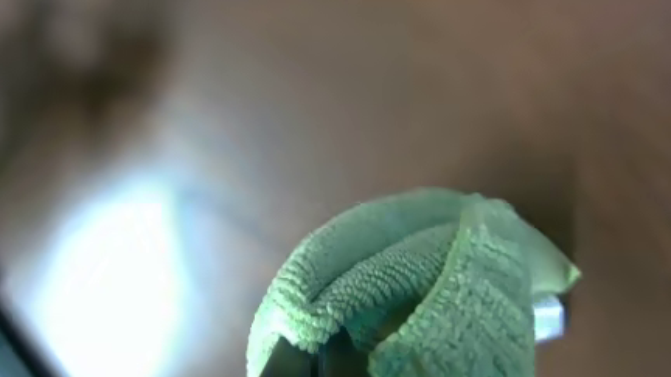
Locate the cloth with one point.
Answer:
(437, 311)

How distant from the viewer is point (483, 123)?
1.189 feet

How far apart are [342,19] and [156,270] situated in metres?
0.232

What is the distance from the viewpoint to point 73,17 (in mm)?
378

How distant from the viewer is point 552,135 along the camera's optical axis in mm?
360

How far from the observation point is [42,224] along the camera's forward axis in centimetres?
37.5

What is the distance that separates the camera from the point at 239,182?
1.210ft

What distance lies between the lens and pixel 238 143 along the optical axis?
370 mm

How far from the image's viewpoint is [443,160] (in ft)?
1.191

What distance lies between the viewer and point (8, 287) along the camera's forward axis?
0.374m

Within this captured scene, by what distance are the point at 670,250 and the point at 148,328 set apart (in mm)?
372

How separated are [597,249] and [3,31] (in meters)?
0.474

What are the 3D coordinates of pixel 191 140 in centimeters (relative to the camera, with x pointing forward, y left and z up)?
(37.1, 10.8, 3.6)

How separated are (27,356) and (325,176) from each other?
26.7 centimetres

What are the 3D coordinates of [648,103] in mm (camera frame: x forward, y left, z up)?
(358, -216, 59)
